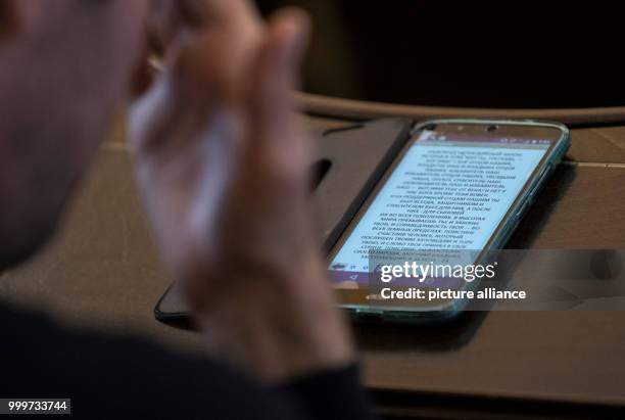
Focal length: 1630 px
Need the black leather phone case's length. Answer in a sentence.
My estimate is 164 millimetres.

Give me the width of the smartphone, please. Answer in a sentence.
It's about 65 millimetres across.

Measure the black leather phone case at x=332, y=184 to the smartphone at x=444, y=207, straight line. Answer in a sentence.
I get 70 millimetres.

What is the longest dimension of the smartphone? Tell me briefly.
Somewhere around 132 millimetres.

